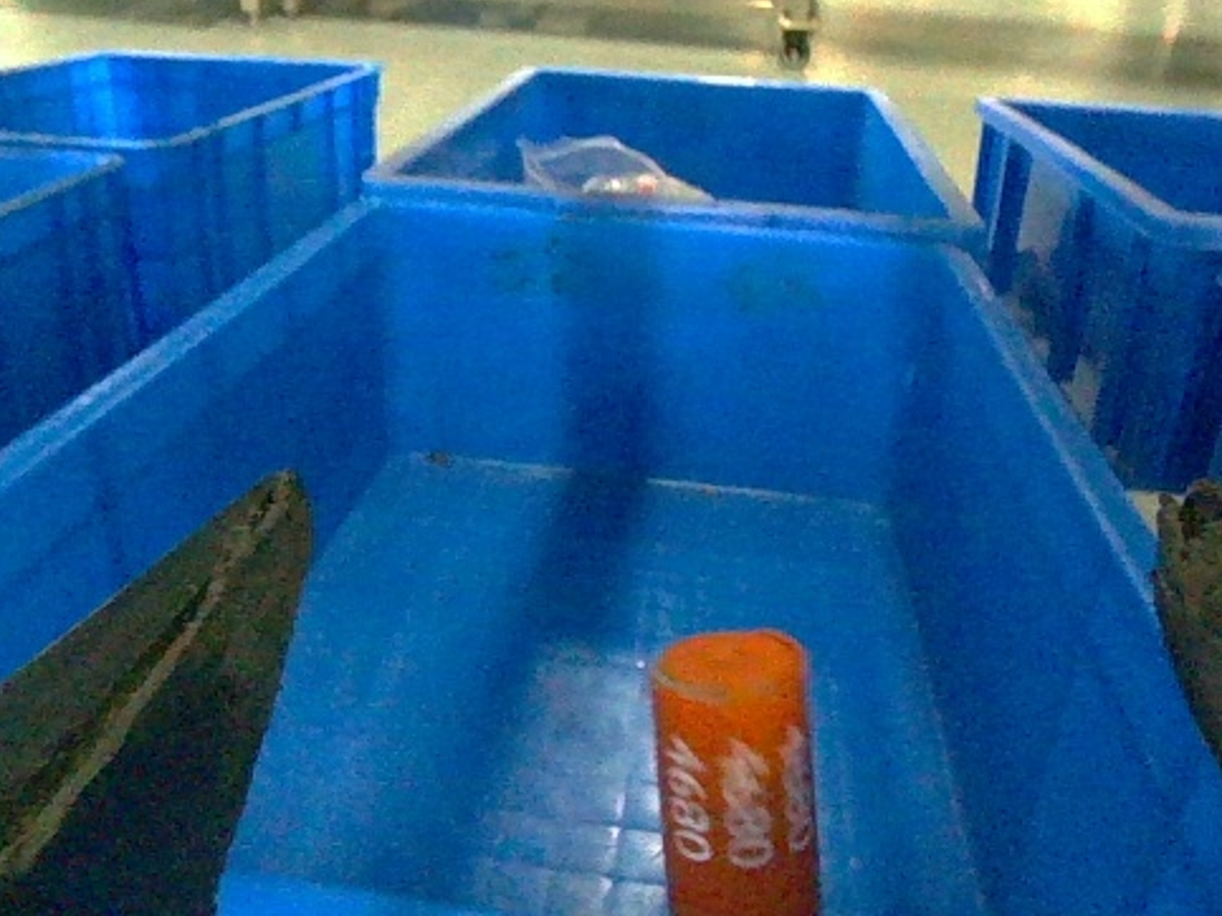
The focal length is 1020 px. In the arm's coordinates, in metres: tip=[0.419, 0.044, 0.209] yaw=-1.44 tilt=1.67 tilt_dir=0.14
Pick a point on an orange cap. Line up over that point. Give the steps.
Orange cap: pixel (734, 785)
Going straight down, the gripper lands: below the picture
Gap right in the picture ≈ 0.027 m
Gap up in the picture ≈ 0.085 m
Picture right, in the arm's axes = (cos(yaw), sin(yaw)) = (cos(-1.44), sin(-1.44)) = (0.130, -0.991)
Picture up, in the arm's axes = (-sin(yaw), cos(yaw)) = (0.991, 0.130)
Move = gap right × picture right + gap up × picture up = 0.027 × (0.130, -0.991) + 0.085 × (0.991, 0.130) = (0.088, -0.016) m
Target = tip + move = (0.419, 0.044) + (0.088, -0.016) = (0.507, 0.028) m
Distance to move = √(0.088² + (-0.016)²) = 0.089 m
Lined up already (within 0.02 m)? 0.089 ≥ 0.02, so no
